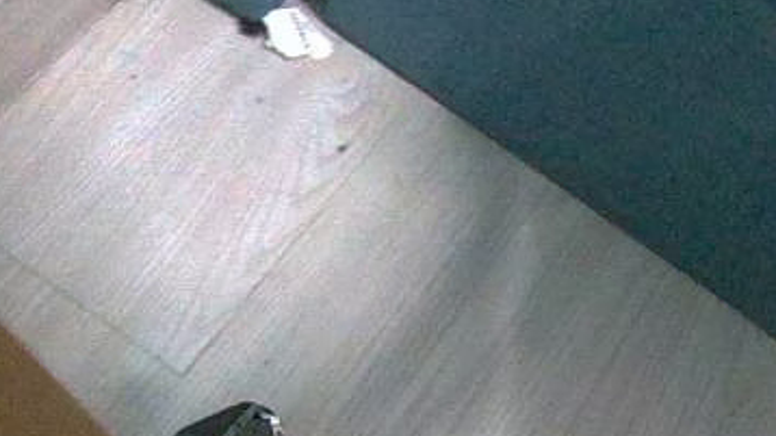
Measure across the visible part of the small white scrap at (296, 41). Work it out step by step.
Real size ≈ 4.3 cm
Edge pixels: (268, 13), (316, 60)
Apparent size = √((316 − 268)² + (60 − 13)²) = 67 px
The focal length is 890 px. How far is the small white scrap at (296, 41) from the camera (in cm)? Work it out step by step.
Depth = focal length × real size / apparent size = 890 × 4.3 / 67 = 57.1 cm
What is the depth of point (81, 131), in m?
0.530
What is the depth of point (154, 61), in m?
0.562
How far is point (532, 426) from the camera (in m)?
0.532
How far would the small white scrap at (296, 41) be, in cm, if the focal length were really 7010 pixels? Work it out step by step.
Depth = focal length × real size / apparent size = 7010 × 4.3 / 67 = 449.9 cm
